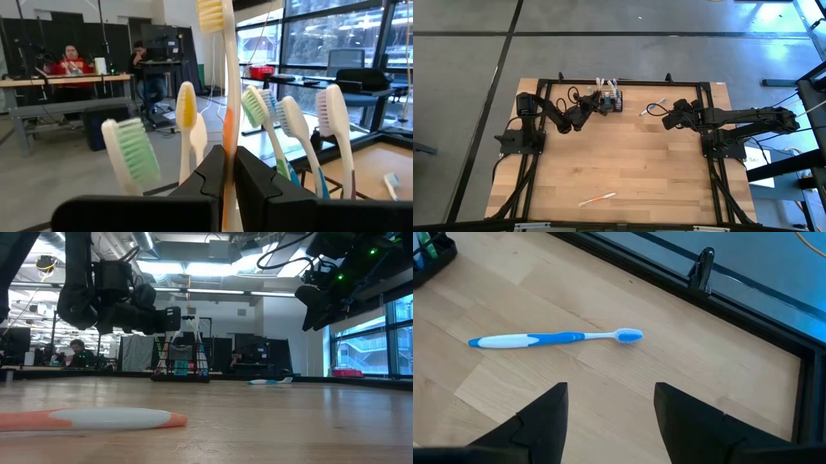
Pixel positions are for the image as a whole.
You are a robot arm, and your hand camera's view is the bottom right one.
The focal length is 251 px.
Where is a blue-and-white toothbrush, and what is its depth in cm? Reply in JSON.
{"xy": [554, 339], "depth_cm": 26.2}
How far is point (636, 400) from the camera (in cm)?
25.1
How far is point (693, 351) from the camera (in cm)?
28.6
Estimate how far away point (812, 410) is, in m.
0.251
